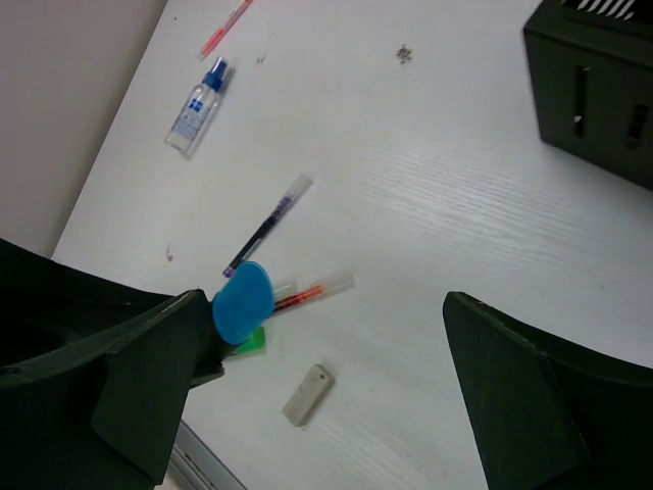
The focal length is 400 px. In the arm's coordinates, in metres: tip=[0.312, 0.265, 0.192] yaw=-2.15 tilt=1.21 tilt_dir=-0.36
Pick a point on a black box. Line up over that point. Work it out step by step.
Black box: pixel (588, 46)
Spot straight below the gripper: (455, 333)
Offset right in the image: about 0.104 m
Offset up in the image: about 0.116 m
Image right, in the arm's axes = (cos(yaw), sin(yaw)) = (cos(-2.15), sin(-2.15)) = (-0.547, -0.837)
Image up, in the arm's axes = (-sin(yaw), cos(yaw)) = (0.837, -0.547)
Move = offset right * image right + offset up * image up = 0.104 * (-0.547, -0.837) + 0.116 * (0.837, -0.547) = (0.040, -0.150) m
Target = tip + move = (0.312, 0.265) + (0.040, -0.150) = (0.352, 0.115) m
Distance to move = sqrt(0.040^2 + (-0.150)^2) = 0.155 m
Lined up before moving (within 0.02 m)? 0.155 >= 0.02, so no
